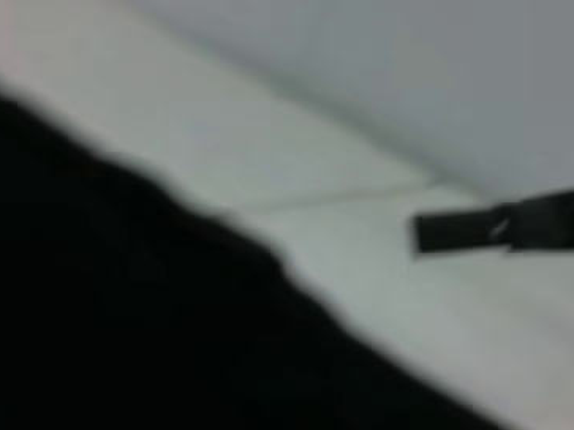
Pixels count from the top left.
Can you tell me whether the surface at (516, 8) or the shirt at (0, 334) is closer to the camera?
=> The shirt at (0, 334)
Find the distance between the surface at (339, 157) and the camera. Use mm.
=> 947 millimeters
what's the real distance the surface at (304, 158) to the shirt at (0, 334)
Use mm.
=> 496 millimeters
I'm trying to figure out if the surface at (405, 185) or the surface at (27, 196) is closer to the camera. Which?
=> The surface at (27, 196)
